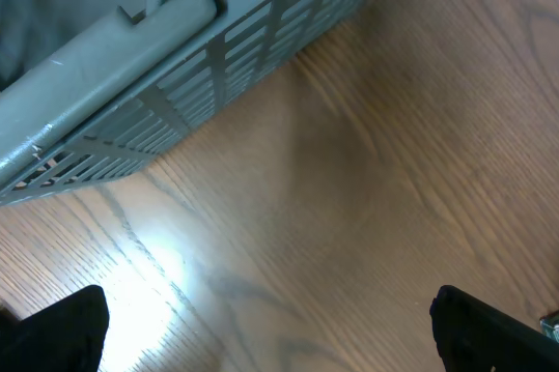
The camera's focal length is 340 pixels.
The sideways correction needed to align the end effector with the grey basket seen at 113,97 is 2 inches to the left.
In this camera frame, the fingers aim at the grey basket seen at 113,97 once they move up.
